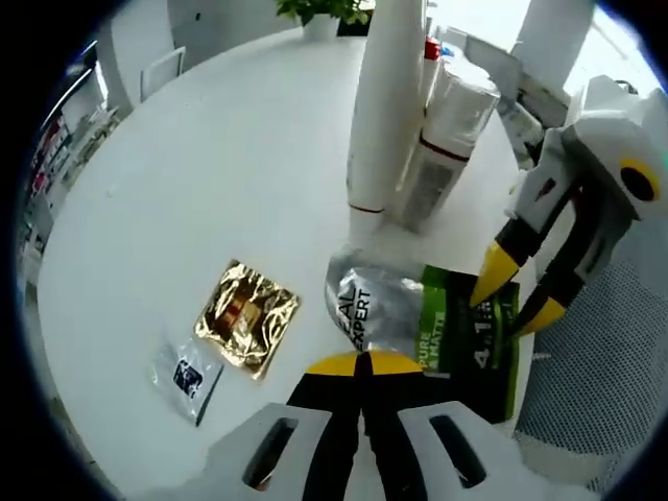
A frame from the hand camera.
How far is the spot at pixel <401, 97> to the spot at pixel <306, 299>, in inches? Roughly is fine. 5
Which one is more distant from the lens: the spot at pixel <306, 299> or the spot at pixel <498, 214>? spot at pixel <498, 214>
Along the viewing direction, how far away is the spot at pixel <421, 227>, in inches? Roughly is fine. 6
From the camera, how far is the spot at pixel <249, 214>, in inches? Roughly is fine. 6
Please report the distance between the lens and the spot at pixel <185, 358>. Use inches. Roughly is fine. 4
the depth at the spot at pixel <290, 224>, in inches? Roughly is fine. 6
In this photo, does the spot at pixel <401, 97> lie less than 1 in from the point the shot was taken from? no
